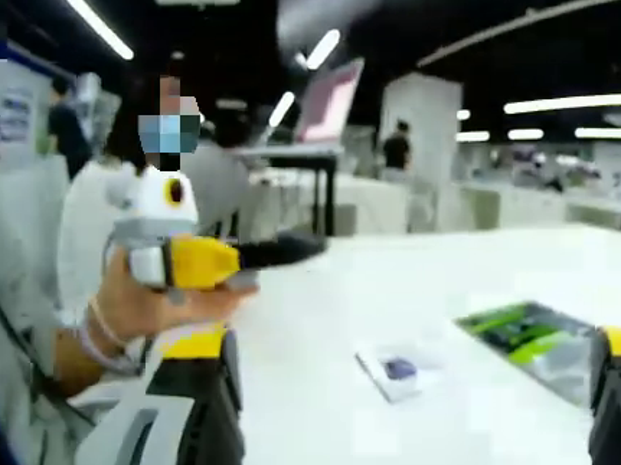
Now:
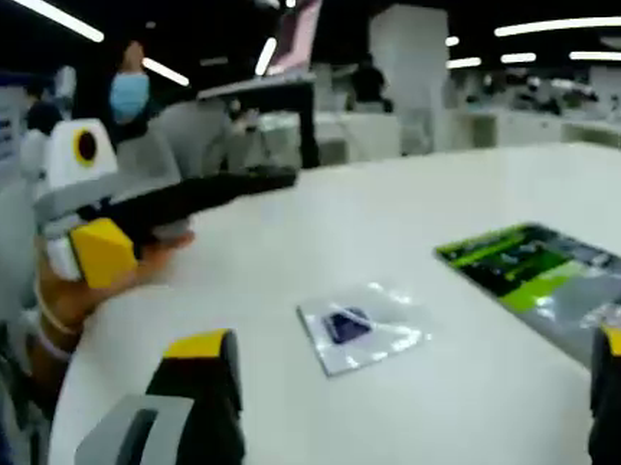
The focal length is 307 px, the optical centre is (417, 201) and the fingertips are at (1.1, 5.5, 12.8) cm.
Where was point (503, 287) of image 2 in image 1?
[509, 348]
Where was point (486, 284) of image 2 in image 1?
[495, 346]
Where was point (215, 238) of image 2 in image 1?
[267, 294]
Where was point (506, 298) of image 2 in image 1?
[510, 356]
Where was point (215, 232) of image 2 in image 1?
[265, 288]
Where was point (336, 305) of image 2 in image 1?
[382, 355]
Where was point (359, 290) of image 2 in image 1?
[398, 345]
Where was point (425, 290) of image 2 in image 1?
[449, 348]
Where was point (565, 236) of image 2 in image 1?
[558, 312]
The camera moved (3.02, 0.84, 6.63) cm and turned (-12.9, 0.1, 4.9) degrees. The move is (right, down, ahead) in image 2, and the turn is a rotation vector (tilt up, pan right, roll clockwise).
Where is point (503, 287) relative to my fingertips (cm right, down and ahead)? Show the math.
Same point in image 1: (509, 348)
Lens distortion: too large to triangulate
Estimated depth ≈ 18.4 cm
Right of the camera ≈ 5.5 cm
Down from the camera ≈ 5.5 cm
From the fingertips = (right, down, depth) − fingertips = (5.5, 5.5, 18.4) − (1.1, 5.5, 12.8) = (4.4, 0.0, 5.6) cm
Between the fingers? no
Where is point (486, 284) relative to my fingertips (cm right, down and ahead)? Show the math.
Same point in image 1: (495, 346)
Lens distortion: too large to triangulate
Estimated depth ≈ 18.9 cm
Right of the camera ≈ 4.5 cm
Down from the camera ≈ 5.4 cm
From the fingertips = (right, down, depth) − fingertips = (4.5, 5.4, 18.9) − (1.1, 5.5, 12.8) = (3.4, -0.1, 6.1) cm
Between the fingers? no
